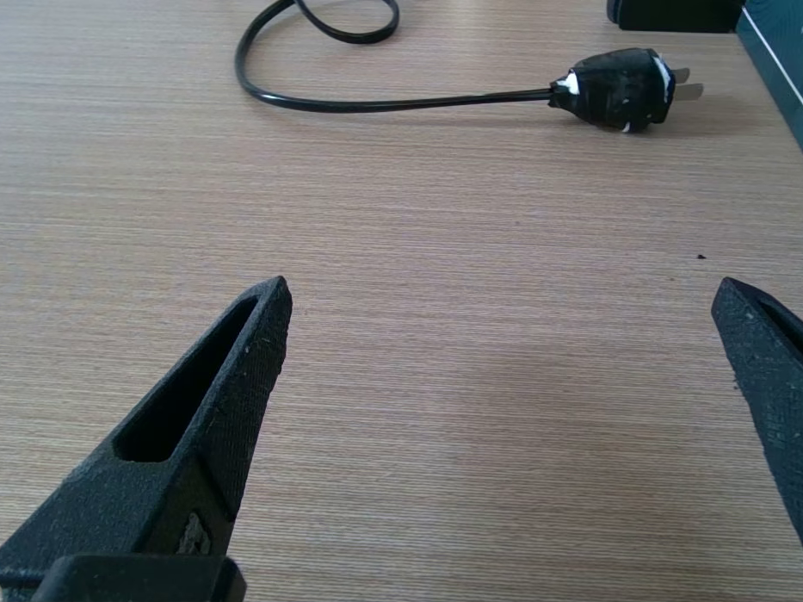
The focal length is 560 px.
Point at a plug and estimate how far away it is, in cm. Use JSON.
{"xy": [615, 89], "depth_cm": 21.5}
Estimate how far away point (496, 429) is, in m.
0.145
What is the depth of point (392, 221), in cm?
19.7
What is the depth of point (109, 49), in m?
0.276
